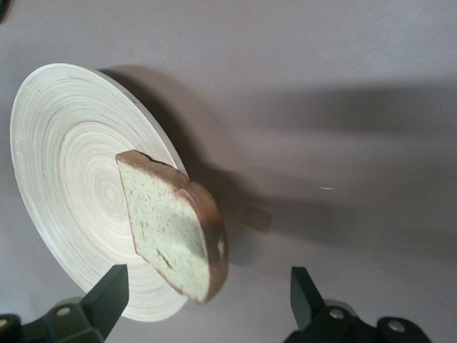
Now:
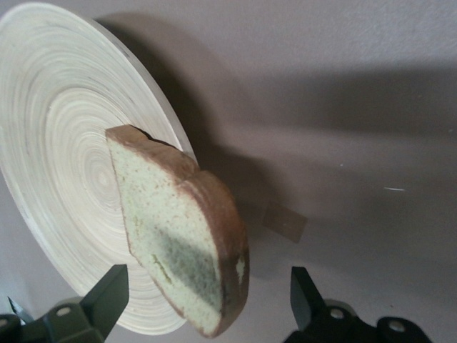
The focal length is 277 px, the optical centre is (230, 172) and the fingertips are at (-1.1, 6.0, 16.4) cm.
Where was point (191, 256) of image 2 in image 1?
[186, 243]
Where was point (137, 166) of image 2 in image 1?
[144, 181]
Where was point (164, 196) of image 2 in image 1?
[165, 202]
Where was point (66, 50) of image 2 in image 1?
[83, 95]
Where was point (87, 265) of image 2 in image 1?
[96, 269]
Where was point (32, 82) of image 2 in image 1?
[51, 118]
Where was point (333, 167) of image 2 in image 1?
[286, 175]
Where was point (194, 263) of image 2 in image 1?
[189, 247]
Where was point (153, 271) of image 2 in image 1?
[157, 263]
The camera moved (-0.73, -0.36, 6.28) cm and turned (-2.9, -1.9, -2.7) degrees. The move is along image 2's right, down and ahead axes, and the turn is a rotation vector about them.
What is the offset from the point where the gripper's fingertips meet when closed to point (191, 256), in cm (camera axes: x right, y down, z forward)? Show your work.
In image 1: (186, 243)
Lens distortion: small
With the camera's turn undone = (186, 243) rotated by (2.9, 1.9, 2.7) degrees = (193, 226)
Disparity in y = 226 - 256 = -30 px
Pixels from centre = 226 - 172 = 54 px
Depth = (focal length * move down - pixels from centre * move ahead) / disparity = (277 * (-0.36) - 54 * 6.28) / (-30) = (-99.72 - 339.12) / (-30) = -438.84 / (-30) = 14.6 cm
Right of the camera = (x - centre x) * depth / focal length = (191 - 230) * 14.6 / 277 = -2.1 cm
Down from the camera = (y - centre y) * depth / focal length = (256 - 172) * 14.6 / 277 = 4.4 cm
Offset = (right, down, depth) - fingertips = (-2.1, 4.4, 14.6) - (-1.1, 6.0, 16.4) = (-1.0, -1.6, -1.8) cm
Would closing now pinch that exact spot? maybe
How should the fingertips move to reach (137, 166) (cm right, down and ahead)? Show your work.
In image 1: (144, 181)
Lens distortion: small
With the camera's turn undone = (144, 181) rotated by (2.9, 1.9, 2.7) degrees = (154, 163)
Disparity in x = 154 - 137 = 17 px
Pixels from centre = 154 - 230 = -76 px
Depth = (focal length * move right - pixels from centre * move ahead) / disparity = (277 * (-0.73) - (-76) * 6.28) / 17 = (-202.21 - (-477.28)) / 17 = 275.07 / 17 = 16.2 cm
Right of the camera = (x - centre x) * depth / focal length = (137 - 230) * 16.2 / 277 = -5.4 cm
Down from the camera = (y - centre y) * depth / focal length = (166 - 172) * 16.2 / 277 = -0.4 cm
Offset = (right, down, depth) - fingertips = (-5.4, -0.4, 16.2) - (-1.1, 6.0, 16.4) = (-4.3, -6.4, -0.2) cm
Would closing now pinch that exact spot? no
